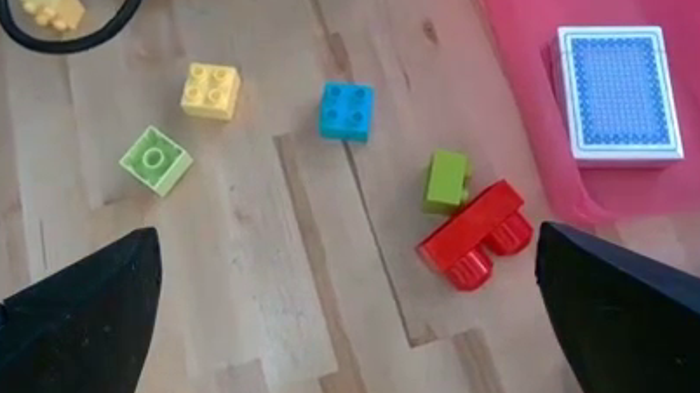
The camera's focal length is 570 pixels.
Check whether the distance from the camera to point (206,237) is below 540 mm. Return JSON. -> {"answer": true}
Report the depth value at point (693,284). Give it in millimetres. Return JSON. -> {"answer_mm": 83}
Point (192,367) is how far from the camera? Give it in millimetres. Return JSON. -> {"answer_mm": 342}
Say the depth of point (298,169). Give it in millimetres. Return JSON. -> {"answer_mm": 374}
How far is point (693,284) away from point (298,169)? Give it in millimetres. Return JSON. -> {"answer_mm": 304}
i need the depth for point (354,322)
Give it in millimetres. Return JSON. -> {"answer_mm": 349}
